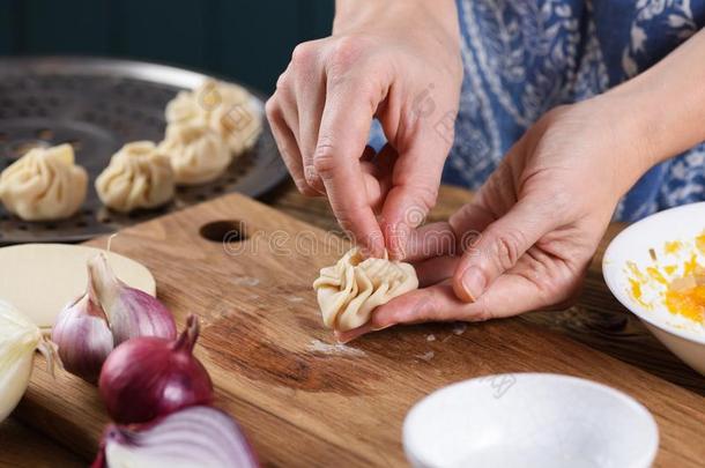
Question: What is the longest dimension of the uncooked dumpling at (360,288)?
Answer: 50 mm

Question: How far into the scene is the uncooked dumpling at (360,288), counting from the camera?
Answer: 762 mm

